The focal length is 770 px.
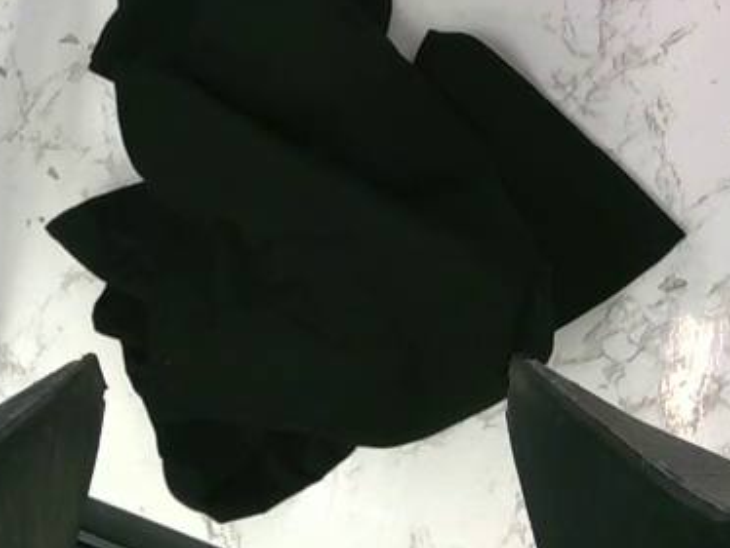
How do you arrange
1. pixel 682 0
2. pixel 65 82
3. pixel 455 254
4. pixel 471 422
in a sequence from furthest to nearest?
1. pixel 65 82
2. pixel 471 422
3. pixel 682 0
4. pixel 455 254

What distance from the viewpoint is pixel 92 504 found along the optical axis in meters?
0.525

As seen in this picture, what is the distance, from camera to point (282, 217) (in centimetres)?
38.8

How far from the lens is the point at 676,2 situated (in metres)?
0.396

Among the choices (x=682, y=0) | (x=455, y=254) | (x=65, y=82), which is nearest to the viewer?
(x=455, y=254)

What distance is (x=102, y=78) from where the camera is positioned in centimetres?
50.0

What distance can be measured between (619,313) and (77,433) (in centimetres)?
33.7

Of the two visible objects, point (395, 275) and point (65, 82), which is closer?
point (395, 275)

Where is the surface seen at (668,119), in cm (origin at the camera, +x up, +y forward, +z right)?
(7.9, 40.0, 15.4)

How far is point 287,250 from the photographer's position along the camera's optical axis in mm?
390

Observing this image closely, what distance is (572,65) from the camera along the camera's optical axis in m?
0.412

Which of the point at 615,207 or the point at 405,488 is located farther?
the point at 405,488

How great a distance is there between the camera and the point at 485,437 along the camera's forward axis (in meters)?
0.437

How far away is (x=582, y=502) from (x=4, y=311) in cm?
51.5

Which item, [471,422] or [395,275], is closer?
[395,275]

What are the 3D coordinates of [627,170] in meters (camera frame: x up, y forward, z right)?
(0.054, 0.407, 0.136)

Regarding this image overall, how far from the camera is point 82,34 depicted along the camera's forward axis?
0.502 meters

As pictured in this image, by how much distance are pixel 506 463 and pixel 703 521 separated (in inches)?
14.50

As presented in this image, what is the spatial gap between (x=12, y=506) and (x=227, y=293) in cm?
32.2

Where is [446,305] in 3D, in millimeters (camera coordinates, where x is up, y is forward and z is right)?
(-14, 353, 36)

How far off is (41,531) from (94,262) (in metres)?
0.363

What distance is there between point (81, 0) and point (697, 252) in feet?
1.355

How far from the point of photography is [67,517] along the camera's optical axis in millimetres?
126
